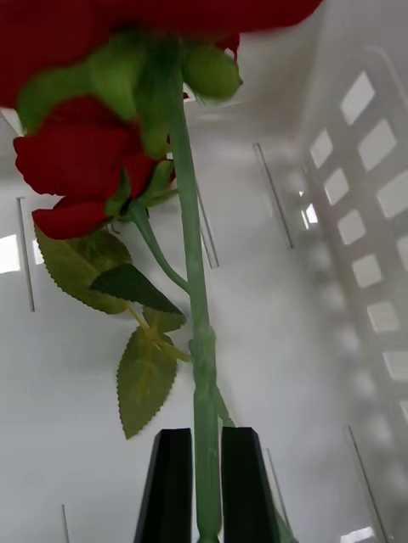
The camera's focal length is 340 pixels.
depth of the surface at 21,263 (centimeters): 20
camera-to-surface at 109,500 distance (centimeters): 17
the surface at 120,443-to-surface at 264,145 depth gap (centimeters): 5
the surface at 52,342 observed depth (centimeters): 19
the surface at 31,489 range from camera (centimeters): 17
